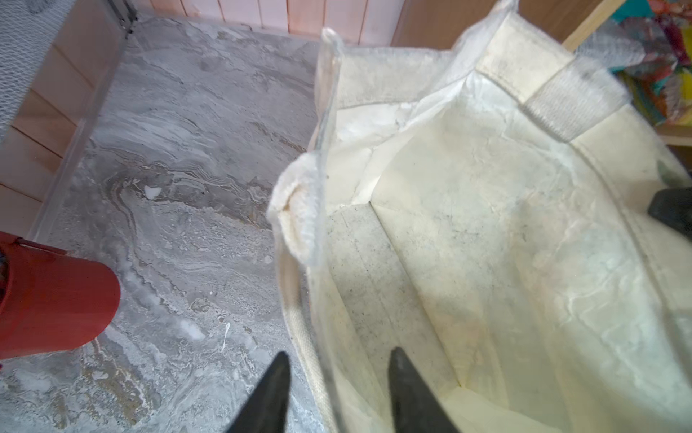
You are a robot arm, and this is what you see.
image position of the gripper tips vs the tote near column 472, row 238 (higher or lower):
lower
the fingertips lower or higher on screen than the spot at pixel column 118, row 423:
higher
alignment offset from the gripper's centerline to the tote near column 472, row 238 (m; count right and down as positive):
(0.135, 0.033)
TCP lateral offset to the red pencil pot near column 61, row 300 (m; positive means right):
-0.246
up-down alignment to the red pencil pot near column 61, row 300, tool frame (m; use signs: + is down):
0.066
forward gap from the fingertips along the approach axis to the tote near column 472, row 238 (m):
0.146
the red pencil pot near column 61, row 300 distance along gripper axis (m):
0.107
